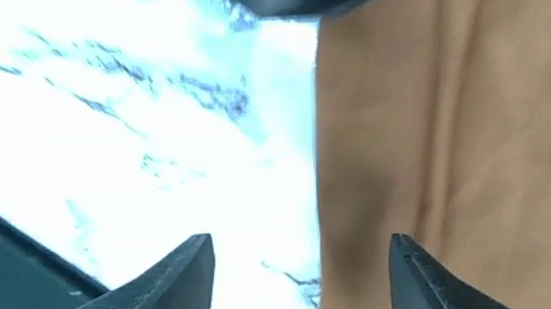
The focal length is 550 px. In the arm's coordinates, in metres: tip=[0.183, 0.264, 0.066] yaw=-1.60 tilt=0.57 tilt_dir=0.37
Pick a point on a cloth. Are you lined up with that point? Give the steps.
Cloth: pixel (547, 111)
Where the gripper would land: (338, 184)
Error right in the picture ≈ 0.066 m
Error up in the picture ≈ 0.029 m
Picture right, in the arm's axes = (cos(yaw), sin(yaw)) = (cos(-1.60), sin(-1.60)) = (-0.029, -1.000)
Picture up, in the arm's axes = (-sin(yaw), cos(yaw)) = (1.000, -0.029)
Move = error right × picture right + error up × picture up = 0.066 × (-0.029, -1.000) + 0.029 × (1.000, -0.029) = (0.027, -0.067) m
New position = tip + move = (0.183, 0.264) + (0.027, -0.067) = (0.210, 0.197) m
Distance to move = √(0.027² + (-0.067)²) = 0.072 m
Lined up (within 0.02 m)? 0.072 ≥ 0.02, so no
